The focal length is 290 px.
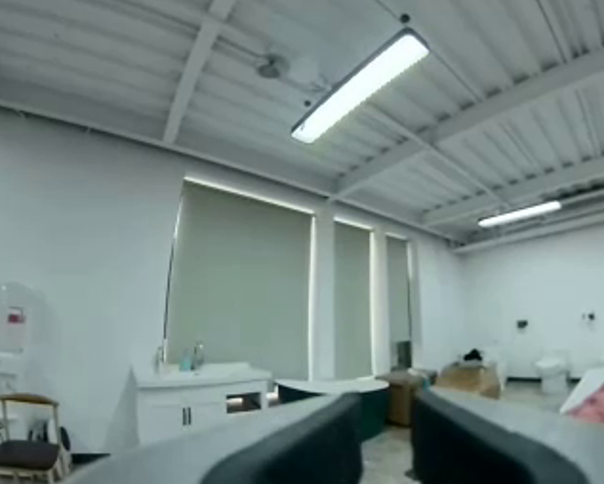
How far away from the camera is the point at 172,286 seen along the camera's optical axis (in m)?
2.532

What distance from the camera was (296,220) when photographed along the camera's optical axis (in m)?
3.375

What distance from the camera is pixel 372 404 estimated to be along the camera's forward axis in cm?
247.5

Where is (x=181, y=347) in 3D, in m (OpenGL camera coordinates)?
(-1.073, -0.901, -2.444)

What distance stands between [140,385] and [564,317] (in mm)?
5202

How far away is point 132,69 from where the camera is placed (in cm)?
188.1

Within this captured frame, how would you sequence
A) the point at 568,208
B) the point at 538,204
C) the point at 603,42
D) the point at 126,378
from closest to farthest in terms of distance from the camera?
1. the point at 603,42
2. the point at 126,378
3. the point at 538,204
4. the point at 568,208

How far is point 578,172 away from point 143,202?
4.469m

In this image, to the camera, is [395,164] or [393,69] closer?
[393,69]

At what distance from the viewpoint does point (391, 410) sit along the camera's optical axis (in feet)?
8.766

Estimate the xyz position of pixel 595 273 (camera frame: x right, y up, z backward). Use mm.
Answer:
(4261, -460, -2827)

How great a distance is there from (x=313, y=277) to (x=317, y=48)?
2310 millimetres

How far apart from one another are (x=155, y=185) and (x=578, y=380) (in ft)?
19.469

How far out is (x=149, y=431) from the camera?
168.7 centimetres

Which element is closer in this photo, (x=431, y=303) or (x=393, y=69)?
(x=393, y=69)

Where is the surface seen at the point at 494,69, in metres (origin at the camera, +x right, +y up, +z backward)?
(1.267, 1.244, -1.531)

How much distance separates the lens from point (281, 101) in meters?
2.186

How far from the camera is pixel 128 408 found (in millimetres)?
2044

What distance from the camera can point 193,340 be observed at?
2.510m

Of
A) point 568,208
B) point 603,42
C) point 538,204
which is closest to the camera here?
point 603,42

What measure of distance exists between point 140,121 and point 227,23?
55.34 inches

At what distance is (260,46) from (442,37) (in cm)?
110.1

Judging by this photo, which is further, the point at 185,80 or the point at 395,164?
the point at 395,164
